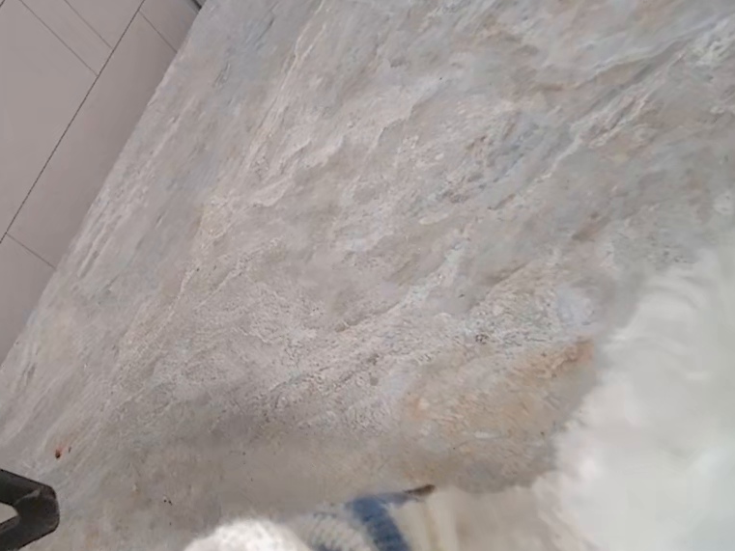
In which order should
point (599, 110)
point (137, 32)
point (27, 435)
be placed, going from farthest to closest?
point (137, 32) → point (27, 435) → point (599, 110)

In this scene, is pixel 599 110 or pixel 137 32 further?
pixel 137 32

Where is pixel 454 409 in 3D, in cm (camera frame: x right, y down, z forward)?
(3.8, 6.1, 31.1)

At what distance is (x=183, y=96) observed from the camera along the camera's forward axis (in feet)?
2.266

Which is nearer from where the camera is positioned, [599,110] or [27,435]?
[599,110]

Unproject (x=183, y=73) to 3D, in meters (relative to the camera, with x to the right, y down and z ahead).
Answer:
(-0.209, -0.205, 0.724)

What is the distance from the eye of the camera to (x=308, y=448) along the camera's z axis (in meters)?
0.344

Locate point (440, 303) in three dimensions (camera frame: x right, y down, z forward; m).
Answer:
(0.034, 0.016, 0.351)

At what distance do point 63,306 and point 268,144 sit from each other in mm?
261

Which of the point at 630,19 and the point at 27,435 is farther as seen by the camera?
the point at 27,435

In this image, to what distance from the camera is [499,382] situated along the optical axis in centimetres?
30.8

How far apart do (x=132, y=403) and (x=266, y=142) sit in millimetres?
227

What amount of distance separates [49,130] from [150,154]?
0.158 metres

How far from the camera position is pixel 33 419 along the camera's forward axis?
0.523 metres

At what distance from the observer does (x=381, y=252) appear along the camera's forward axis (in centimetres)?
39.7

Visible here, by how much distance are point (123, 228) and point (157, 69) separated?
0.292 metres

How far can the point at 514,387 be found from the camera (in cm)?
30.3

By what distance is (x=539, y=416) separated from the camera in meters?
0.289

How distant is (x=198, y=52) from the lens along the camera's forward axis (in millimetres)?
732

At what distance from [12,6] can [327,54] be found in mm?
392

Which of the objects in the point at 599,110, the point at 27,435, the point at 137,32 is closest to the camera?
the point at 599,110

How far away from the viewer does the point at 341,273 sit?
40.6cm

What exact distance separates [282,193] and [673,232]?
269 mm
